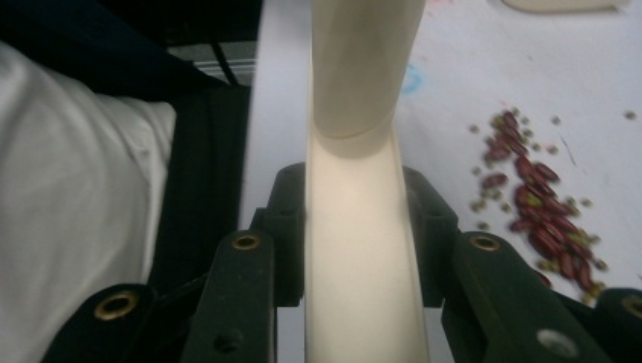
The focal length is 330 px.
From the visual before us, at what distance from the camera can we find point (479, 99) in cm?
23.8

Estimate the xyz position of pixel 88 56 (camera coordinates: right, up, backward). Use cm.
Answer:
(-19.3, 10.4, -27.1)

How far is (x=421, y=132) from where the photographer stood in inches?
8.77

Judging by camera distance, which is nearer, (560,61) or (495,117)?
(495,117)

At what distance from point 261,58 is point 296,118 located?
0.265 ft

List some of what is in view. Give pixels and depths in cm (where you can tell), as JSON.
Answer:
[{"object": "beans", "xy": [538, 220], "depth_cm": 18.2}, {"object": "handle", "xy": [367, 61]}, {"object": "brush block", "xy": [356, 256], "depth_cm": 7.8}]

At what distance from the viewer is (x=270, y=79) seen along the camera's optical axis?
261mm

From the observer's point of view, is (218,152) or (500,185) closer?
(500,185)

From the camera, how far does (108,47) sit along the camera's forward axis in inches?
10.78

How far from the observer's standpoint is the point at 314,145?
0.103 metres

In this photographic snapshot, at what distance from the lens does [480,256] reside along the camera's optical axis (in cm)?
6.7

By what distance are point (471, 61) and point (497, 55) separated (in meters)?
0.024

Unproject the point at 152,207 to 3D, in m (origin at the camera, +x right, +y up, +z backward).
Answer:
(-0.126, -0.020, -0.245)

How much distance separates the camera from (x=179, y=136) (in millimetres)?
288

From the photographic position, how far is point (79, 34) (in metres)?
0.259

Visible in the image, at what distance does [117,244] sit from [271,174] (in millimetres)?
111

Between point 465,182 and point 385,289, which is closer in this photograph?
point 385,289
